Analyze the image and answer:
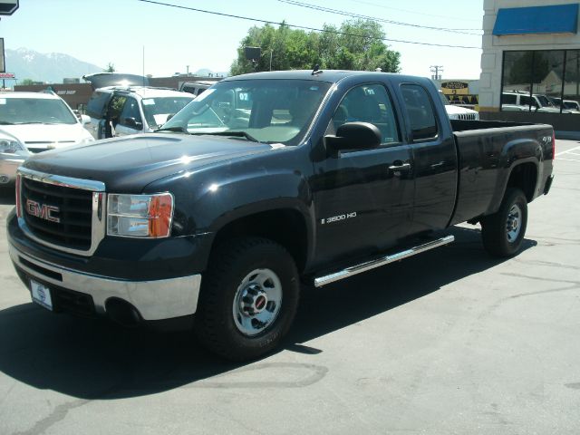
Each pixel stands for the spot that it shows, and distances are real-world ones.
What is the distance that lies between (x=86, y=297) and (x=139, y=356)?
753 millimetres

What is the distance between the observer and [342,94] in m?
5.16

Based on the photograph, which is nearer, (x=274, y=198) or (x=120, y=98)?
(x=274, y=198)

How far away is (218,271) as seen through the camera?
4113 millimetres

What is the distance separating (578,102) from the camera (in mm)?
29266

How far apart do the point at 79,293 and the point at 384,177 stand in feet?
8.30

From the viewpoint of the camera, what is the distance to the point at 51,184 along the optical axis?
14.0 ft

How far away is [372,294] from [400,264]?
1.17 metres

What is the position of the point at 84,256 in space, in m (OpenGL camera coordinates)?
(-1.23, -0.24, -3.99)

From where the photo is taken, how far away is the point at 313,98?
509 centimetres

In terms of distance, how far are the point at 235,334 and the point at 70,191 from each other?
4.50ft

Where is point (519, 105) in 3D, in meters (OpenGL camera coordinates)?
(10.47, 5.10, -30.25)

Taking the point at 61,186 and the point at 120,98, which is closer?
the point at 61,186

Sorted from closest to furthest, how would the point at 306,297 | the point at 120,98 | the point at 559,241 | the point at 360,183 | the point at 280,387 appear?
the point at 280,387 → the point at 360,183 → the point at 306,297 → the point at 559,241 → the point at 120,98

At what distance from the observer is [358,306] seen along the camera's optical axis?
5.74 metres

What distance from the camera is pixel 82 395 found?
154 inches

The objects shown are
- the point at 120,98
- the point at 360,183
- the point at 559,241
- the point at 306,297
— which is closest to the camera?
the point at 360,183

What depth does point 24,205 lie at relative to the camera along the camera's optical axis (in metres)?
4.61

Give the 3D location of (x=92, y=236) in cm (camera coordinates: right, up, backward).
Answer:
(-117, -12, -395)

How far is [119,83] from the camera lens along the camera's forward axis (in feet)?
85.6

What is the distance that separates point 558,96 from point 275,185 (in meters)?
28.4

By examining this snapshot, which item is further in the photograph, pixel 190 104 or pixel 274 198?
pixel 190 104

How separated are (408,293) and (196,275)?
2.77m
